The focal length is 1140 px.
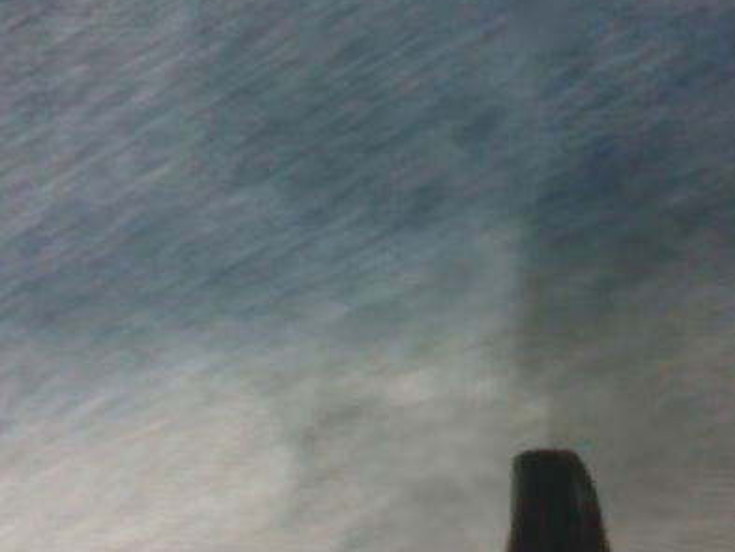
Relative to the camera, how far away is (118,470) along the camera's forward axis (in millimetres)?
145

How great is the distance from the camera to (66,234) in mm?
146

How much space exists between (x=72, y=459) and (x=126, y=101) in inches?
1.79

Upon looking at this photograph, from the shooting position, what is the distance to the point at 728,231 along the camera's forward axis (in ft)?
0.442

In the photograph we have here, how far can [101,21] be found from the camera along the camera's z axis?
0.146 meters

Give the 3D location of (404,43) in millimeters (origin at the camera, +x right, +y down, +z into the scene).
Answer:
(5, -29, 140)

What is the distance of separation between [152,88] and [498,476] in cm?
6.4

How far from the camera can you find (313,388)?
14.2 cm

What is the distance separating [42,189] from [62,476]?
36mm

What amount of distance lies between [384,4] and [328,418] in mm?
51

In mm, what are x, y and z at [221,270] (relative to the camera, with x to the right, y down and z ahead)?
(-18, -1, 143)

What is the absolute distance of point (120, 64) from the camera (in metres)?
0.145

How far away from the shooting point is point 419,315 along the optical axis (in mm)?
140

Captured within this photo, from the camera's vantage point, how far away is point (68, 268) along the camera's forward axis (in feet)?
0.480

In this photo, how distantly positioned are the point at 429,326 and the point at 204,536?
0.038 metres

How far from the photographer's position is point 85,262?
0.479 ft

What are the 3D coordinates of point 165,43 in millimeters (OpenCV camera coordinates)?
(-25, -29, 145)

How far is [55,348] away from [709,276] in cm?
8.1
